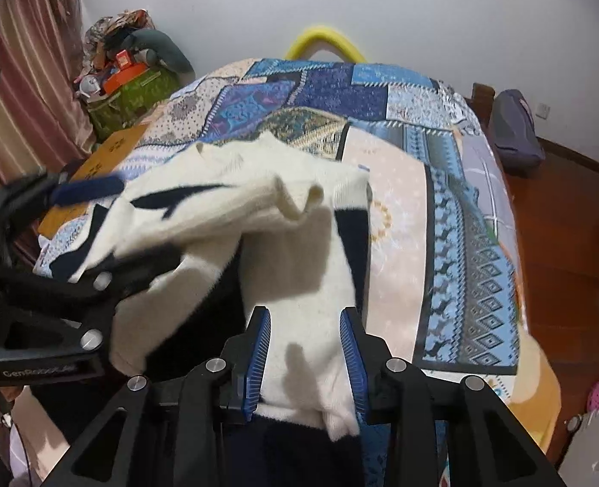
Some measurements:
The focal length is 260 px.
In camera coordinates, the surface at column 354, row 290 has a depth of 17.5 cm.
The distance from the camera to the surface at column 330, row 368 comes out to 15.8 cm.
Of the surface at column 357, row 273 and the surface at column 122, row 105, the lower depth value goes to the surface at column 357, row 273.
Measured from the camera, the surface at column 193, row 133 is 56.2 cm away.
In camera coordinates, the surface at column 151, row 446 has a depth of 4.8 cm.
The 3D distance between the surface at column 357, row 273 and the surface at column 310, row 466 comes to 13.7 cm.
